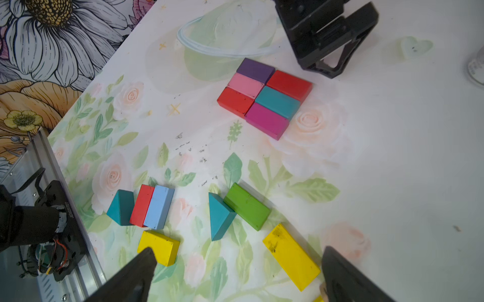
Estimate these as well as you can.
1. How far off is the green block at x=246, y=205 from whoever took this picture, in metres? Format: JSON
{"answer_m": 0.222}
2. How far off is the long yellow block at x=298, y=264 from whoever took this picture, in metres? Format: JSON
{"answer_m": 0.186}
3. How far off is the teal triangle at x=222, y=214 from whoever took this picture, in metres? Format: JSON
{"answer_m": 0.213}
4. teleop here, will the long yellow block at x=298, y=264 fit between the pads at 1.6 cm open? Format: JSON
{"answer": false}
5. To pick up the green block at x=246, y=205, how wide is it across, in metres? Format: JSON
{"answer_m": 0.029}
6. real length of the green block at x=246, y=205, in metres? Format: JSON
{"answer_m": 0.060}
